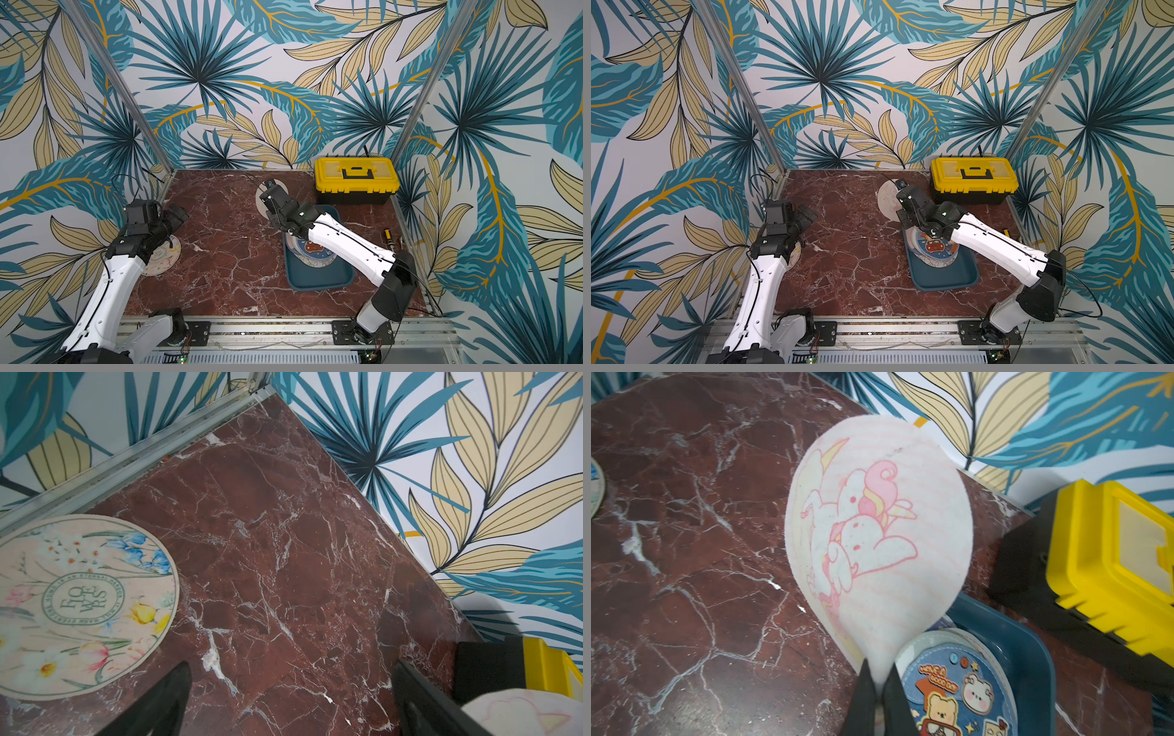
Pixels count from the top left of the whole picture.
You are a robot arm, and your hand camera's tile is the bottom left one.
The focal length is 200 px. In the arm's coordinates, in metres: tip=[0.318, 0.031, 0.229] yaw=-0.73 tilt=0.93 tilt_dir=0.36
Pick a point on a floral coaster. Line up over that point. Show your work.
Floral coaster: pixel (78, 598)
Where the gripper would land: (204, 641)
Gap right in the picture ≈ -0.131 m
Gap up in the picture ≈ 0.045 m
Picture right, in the arm's axes = (cos(yaw), sin(yaw)) = (cos(-0.73), sin(-0.73)) = (0.745, -0.667)
Picture up, in the arm's axes = (-sin(yaw), cos(yaw)) = (0.667, 0.745)
Move = gap right × picture right + gap up × picture up = -0.131 × (0.745, -0.667) + 0.045 × (0.667, 0.745) = (-0.068, 0.121) m
Target = tip + move = (0.318, 0.031) + (-0.068, 0.121) = (0.250, 0.152) m
Distance to move = √((-0.068)² + 0.121²) = 0.139 m
Lined up to begin with (within 0.02 m)? 0.139 ≥ 0.02, so no
